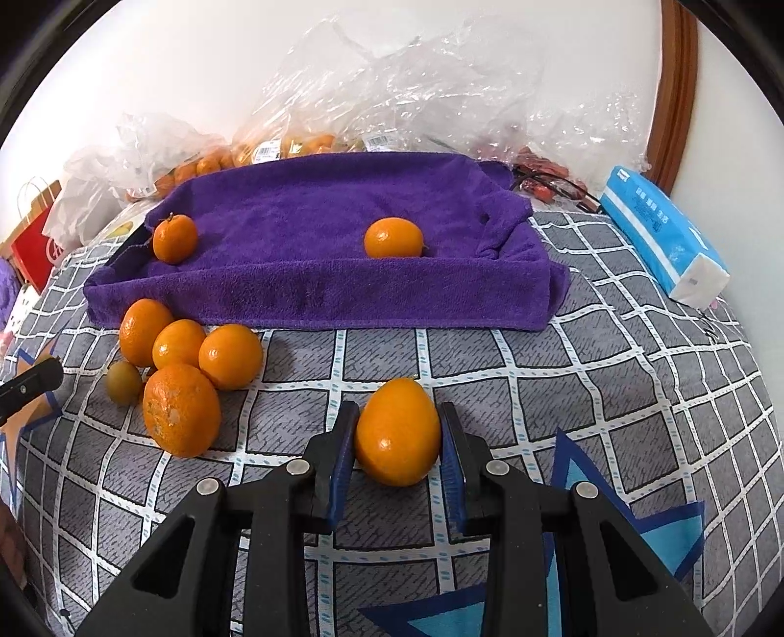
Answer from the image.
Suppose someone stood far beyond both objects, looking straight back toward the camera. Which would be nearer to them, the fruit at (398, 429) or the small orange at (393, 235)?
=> the small orange
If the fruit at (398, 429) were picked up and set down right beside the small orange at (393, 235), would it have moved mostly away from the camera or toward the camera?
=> away from the camera
